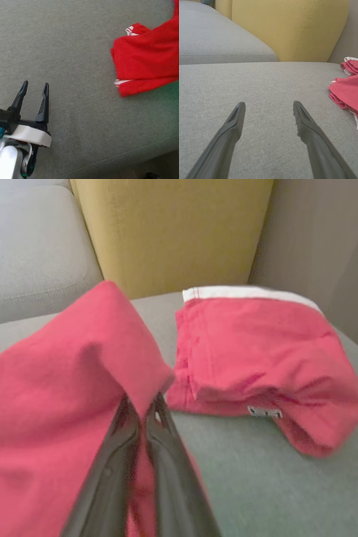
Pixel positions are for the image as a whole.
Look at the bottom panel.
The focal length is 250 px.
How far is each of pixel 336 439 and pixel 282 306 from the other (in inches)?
5.69

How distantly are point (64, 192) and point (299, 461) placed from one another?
139.7cm

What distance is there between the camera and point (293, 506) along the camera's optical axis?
0.185 m

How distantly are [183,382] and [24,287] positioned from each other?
0.445 m

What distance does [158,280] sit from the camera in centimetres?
49.7

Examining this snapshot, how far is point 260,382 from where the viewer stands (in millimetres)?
197

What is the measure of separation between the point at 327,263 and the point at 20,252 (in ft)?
2.075

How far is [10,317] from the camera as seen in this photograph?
46.8 cm

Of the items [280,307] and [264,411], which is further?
[280,307]

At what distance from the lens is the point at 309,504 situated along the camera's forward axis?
188 mm

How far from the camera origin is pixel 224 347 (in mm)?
232

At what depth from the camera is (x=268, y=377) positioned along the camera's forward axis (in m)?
0.197

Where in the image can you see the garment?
(59, 388)

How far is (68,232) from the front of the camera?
68.6 centimetres

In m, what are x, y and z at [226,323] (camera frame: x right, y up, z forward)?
(0.045, 0.034, 0.258)

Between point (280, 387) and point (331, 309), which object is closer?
point (280, 387)

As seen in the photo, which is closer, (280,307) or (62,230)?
(280,307)

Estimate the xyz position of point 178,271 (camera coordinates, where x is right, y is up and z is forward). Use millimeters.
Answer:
(-4, 168, 497)
